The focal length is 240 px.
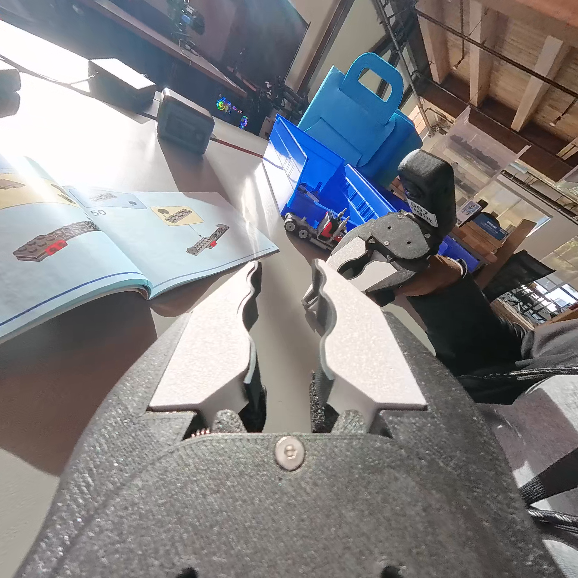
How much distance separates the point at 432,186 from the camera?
8.04 inches

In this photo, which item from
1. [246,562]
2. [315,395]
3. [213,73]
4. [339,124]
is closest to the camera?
[246,562]

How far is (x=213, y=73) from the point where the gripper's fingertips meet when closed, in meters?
2.360

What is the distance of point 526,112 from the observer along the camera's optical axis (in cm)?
483.3

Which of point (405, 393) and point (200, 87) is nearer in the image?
point (405, 393)

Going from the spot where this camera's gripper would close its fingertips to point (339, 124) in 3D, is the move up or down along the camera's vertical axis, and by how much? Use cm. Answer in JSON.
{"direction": "up", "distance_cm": 47.4}

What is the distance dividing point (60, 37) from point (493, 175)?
2671 millimetres

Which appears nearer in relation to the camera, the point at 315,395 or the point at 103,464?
the point at 103,464

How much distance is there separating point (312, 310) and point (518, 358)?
0.294 meters

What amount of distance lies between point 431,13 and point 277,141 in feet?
22.110

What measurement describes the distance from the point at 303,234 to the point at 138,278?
0.285m

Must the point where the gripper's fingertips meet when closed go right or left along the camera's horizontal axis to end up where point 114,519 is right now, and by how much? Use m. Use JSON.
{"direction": "left", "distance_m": 0.030}

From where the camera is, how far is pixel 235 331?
3.38 inches

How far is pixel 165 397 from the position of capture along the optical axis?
0.213 feet

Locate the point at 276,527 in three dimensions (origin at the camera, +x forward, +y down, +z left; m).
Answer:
(0.041, 0.040, 0.002)

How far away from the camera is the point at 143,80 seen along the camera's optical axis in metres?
0.447

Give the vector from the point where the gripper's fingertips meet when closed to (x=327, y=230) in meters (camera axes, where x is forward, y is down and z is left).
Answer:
(0.238, -0.078, -0.062)

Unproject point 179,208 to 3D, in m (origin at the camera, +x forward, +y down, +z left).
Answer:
(0.278, -0.092, 0.126)

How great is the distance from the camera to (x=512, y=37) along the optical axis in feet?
13.007

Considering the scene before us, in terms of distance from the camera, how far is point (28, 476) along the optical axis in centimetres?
9.8

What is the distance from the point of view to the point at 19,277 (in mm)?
124

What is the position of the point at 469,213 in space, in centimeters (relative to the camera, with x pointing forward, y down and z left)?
(150.0, -46.8, -111.8)

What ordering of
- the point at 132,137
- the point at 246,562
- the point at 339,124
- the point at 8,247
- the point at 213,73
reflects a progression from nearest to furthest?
the point at 246,562
the point at 8,247
the point at 132,137
the point at 339,124
the point at 213,73

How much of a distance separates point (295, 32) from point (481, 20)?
2.827 metres

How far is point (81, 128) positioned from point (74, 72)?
0.193 metres

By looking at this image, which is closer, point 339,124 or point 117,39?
point 339,124

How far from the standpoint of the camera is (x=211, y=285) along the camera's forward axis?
0.739 feet
